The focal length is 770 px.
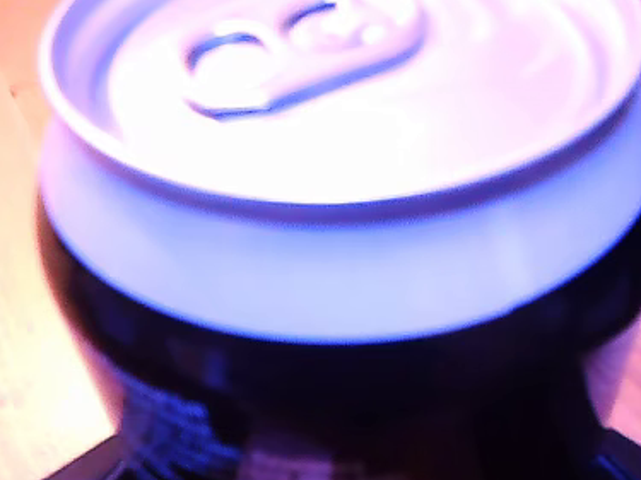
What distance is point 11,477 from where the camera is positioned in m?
0.194

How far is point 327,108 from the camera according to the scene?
0.060 metres

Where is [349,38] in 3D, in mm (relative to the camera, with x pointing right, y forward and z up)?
(2, 66, 17)

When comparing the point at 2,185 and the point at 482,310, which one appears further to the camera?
the point at 2,185

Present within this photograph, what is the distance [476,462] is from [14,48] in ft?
1.075

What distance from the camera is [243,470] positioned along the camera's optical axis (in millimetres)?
64

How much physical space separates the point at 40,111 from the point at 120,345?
26.7 cm

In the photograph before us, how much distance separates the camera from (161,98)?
63mm

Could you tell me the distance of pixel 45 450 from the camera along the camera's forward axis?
19.8 centimetres

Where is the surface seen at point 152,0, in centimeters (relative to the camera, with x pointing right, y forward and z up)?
(-1.6, 7.5, 2.3)

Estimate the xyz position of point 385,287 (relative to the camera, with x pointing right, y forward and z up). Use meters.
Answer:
(0.004, 0.053, -0.003)

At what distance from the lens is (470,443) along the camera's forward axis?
62mm

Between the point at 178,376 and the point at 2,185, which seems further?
the point at 2,185

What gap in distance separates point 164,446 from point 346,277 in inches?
1.03

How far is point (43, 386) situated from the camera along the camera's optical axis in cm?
21.2

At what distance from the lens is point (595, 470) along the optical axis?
4.25 inches

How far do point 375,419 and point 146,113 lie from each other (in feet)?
0.097

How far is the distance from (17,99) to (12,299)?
0.108m

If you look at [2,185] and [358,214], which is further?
[2,185]

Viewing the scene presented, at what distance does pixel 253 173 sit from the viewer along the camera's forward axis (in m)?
0.054
